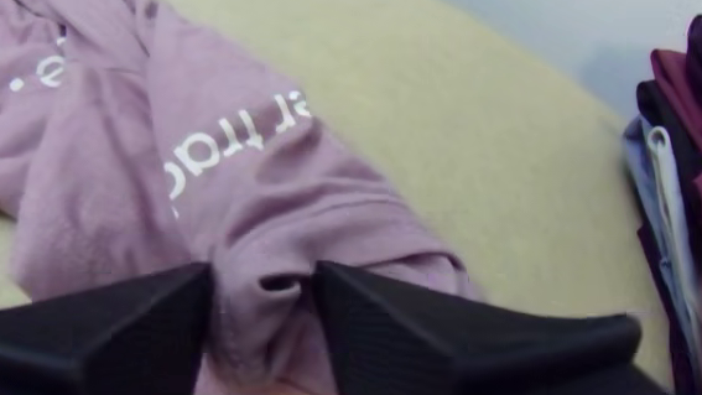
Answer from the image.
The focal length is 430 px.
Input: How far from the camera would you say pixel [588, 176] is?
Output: 25.2 cm
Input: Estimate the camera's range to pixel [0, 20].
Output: 17.8 cm
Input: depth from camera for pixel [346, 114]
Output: 21.6 cm
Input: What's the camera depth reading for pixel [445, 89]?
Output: 25.5 cm
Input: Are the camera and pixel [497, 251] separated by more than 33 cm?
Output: No
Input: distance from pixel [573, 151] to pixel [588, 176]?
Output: 2.1 cm
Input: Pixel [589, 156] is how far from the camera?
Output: 26.6 cm
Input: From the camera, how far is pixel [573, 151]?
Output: 26.2 cm
